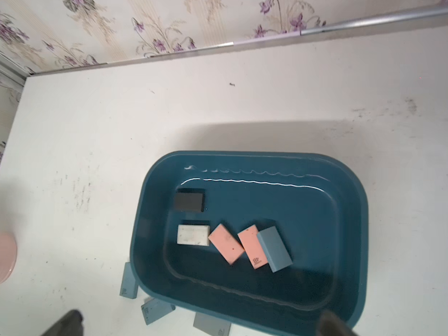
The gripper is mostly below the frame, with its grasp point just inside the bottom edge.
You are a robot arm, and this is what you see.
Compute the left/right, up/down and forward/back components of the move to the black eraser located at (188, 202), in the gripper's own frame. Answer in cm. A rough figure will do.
Left: 1 cm, down: 8 cm, forward: 23 cm
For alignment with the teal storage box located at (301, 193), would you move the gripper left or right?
Right
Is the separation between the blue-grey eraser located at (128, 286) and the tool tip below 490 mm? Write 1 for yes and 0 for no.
1
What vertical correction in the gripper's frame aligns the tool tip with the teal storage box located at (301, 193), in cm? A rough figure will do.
Down: 5 cm
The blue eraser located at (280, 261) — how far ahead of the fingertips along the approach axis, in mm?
Around 150 mm
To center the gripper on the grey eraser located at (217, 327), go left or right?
Right
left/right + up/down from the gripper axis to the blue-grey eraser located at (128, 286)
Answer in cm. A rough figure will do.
Left: 10 cm, down: 19 cm
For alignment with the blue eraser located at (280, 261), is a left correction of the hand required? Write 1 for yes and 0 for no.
0
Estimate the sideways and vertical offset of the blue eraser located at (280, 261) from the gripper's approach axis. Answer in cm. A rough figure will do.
Right: 10 cm, down: 11 cm
